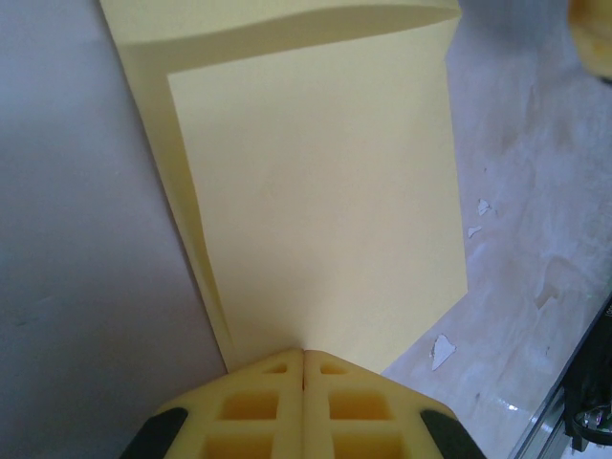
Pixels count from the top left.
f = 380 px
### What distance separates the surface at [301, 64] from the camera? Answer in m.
Roughly 0.081 m from the viewpoint.

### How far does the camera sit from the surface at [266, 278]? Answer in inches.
Roughly 3.3 in from the viewpoint.

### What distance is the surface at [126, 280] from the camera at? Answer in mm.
68 mm.

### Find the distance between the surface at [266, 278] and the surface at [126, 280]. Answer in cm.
Roughly 2.9 cm.

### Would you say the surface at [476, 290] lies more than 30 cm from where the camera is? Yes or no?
no

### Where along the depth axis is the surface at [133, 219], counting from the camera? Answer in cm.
Approximately 6.7 cm.

